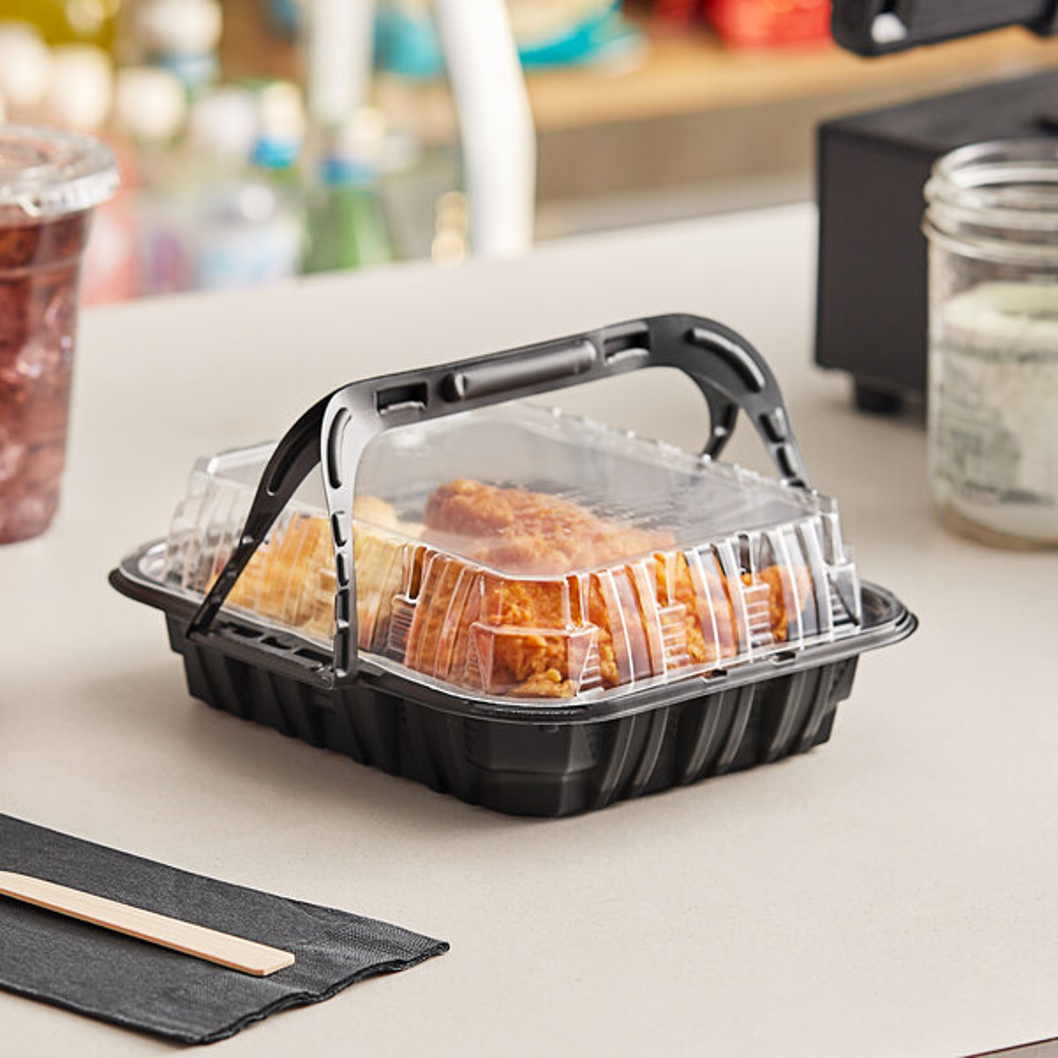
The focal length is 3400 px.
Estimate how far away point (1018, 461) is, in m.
1.341
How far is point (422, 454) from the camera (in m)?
1.225
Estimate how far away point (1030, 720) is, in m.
1.204
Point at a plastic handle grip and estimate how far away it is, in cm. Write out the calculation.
Position in the image: (485, 388)
Opposite edges: (194, 616), (750, 346)
Size in pixels = √((750 − 194)² + (616 − 346)²) = 618 px
Physical size ≈ 20.7 cm
Distance from the camera = focal length × physical size / size in pixels = 3400 × 20.7 / 618 = 113.9 cm
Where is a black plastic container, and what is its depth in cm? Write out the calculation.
Position in the image: (506, 725)
Opposite edges: (126, 591), (901, 605)
Size in pixels = √((901 − 126)² + (605 − 591)²) = 775 px
Physical size ≈ 25.8 cm
Distance from the camera = focal length × physical size / size in pixels = 3400 × 25.8 / 775 = 113.2 cm
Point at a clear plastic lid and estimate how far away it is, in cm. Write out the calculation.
Position in the image: (531, 558)
Opposite edges: (171, 542), (854, 573)
Size in pixels = √((854 − 171)² + (573 − 542)²) = 684 px
Physical size ≈ 23.0 cm
Distance from the camera = focal length × physical size / size in pixels = 3400 × 23.0 / 684 = 114.3 cm
